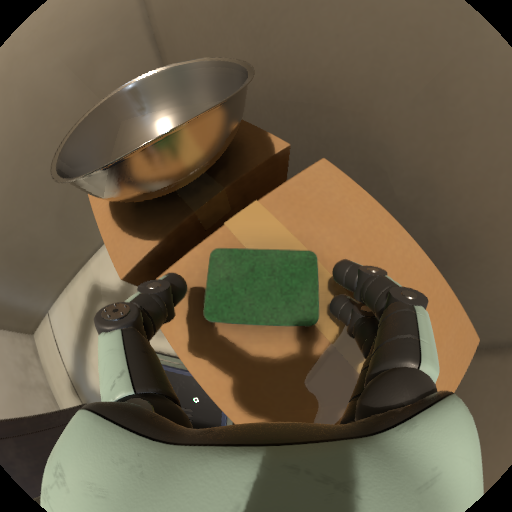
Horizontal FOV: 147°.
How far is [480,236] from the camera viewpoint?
171 millimetres

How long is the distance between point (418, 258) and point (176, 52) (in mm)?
923

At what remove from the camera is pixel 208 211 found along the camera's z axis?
0.246 m

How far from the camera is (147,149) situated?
0.366 feet

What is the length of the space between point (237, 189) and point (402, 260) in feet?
0.755

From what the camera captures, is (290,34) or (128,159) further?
(290,34)

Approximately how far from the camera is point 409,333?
0.049 metres

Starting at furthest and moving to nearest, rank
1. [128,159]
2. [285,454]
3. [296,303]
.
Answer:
[296,303]
[128,159]
[285,454]

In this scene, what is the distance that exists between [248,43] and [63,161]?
426mm

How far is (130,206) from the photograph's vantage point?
0.784ft

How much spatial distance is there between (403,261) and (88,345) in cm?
146.4

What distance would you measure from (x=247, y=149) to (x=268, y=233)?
0.142 m

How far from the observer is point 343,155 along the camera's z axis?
342 mm

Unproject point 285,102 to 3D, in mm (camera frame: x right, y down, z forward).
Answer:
(65, -338, 344)

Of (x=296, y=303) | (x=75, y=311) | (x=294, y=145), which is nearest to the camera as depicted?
(x=296, y=303)

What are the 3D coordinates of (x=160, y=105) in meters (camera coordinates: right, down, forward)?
(-0.161, -0.254, 0.241)

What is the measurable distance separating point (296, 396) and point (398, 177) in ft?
1.193

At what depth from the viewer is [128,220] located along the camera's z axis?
231 mm

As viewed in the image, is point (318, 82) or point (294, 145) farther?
point (294, 145)

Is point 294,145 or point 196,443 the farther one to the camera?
point 294,145

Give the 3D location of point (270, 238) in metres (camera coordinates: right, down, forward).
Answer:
(0.015, -0.018, 0.209)

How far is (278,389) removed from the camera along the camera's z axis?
6.17 inches

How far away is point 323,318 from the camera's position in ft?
0.583
